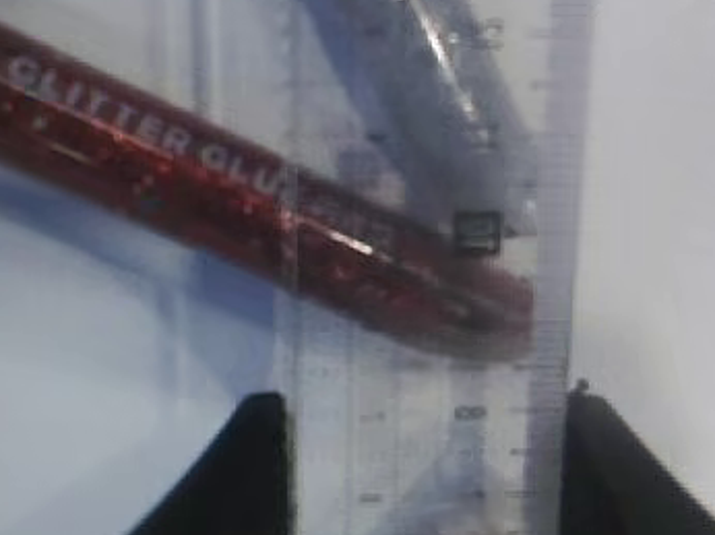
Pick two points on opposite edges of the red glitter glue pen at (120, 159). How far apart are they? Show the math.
Physical size ≈ 1.3 cm
Edge pixels: (99, 205), (151, 95)
Apparent size = √((151 - 99)² + (205 - 95)²) = 122 px
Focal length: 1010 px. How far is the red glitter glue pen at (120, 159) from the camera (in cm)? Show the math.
Distance = focal length · physical size / apparent size = 1010 · 1.3 / 122 = 10.8 cm
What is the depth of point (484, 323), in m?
0.11
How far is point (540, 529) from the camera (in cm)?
12.0
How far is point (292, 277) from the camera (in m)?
0.12
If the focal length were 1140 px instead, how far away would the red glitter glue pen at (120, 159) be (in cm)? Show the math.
Distance = focal length · physical size / apparent size = 1140 · 1.3 / 122 = 12.1 cm
